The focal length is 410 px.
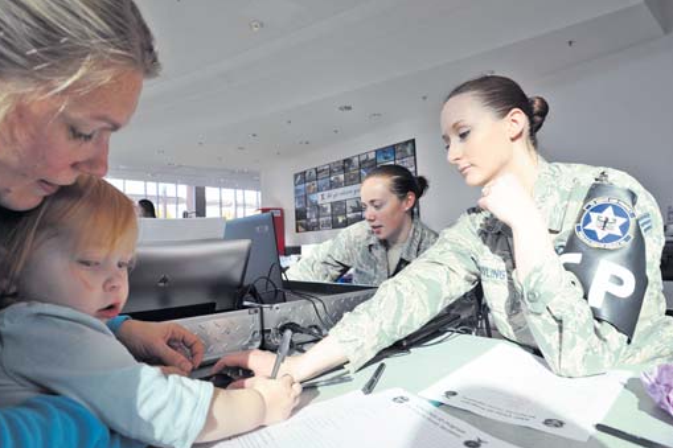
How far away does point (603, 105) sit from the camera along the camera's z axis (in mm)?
4240

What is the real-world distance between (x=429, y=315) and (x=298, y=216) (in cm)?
794

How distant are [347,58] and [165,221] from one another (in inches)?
158

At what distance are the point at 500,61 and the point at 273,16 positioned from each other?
2.47m

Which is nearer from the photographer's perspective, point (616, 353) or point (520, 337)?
point (616, 353)

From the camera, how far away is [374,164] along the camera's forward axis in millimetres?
7050

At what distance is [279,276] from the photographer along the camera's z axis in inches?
51.3

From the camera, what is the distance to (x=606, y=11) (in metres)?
3.34

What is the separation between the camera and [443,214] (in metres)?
5.88

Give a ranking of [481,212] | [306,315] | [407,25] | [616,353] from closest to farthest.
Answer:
[616,353], [306,315], [481,212], [407,25]

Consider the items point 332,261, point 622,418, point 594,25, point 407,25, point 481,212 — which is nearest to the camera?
point 622,418

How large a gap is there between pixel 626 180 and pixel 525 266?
39 cm

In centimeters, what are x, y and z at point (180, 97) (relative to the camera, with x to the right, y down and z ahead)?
(-228, -186, 592)

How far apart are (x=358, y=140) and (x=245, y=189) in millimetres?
5512

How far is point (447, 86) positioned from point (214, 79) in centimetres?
309

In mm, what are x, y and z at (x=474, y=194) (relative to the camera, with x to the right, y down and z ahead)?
(1854, -397, 5407)

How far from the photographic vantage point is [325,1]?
13.4ft

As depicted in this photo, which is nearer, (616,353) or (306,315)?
(616,353)

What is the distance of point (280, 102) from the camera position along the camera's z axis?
5.58m

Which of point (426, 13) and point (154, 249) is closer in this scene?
point (154, 249)

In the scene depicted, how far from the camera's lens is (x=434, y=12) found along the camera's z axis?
13.3ft

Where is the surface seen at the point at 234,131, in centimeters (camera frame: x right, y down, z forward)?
(-163, -149, 650)

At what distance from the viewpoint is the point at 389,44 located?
175 inches
